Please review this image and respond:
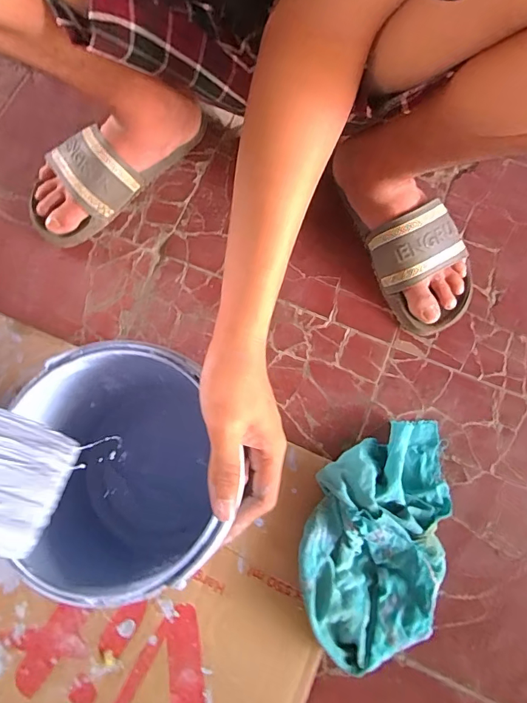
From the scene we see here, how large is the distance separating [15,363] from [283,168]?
414mm

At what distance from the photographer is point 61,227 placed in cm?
53.8

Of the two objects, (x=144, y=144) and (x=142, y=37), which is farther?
(x=144, y=144)

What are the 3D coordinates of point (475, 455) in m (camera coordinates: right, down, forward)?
(0.245, 0.120, 0.485)

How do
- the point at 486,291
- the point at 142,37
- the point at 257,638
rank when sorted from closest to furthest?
the point at 142,37 < the point at 257,638 < the point at 486,291

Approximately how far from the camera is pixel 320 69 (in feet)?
0.915

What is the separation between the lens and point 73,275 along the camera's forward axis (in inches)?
21.63

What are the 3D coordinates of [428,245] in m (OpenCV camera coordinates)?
(0.191, -0.123, 0.485)

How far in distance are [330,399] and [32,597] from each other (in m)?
0.390

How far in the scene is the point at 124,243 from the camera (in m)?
0.561

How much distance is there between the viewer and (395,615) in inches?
16.91

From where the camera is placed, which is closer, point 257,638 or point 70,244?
point 257,638

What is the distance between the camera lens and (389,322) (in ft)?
1.759

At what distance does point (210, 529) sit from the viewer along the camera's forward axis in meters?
0.294

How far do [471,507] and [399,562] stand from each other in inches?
4.10

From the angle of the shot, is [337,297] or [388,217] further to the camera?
[337,297]

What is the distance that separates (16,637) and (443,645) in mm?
446

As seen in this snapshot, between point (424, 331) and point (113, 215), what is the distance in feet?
1.426

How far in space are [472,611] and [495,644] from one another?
1.37 inches

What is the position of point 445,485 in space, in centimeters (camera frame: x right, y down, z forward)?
(20.4, 15.1, 47.2)

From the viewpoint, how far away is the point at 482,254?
558 millimetres

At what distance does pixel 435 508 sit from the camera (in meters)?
0.458

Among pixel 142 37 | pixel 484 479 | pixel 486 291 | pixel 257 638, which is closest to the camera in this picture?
pixel 142 37
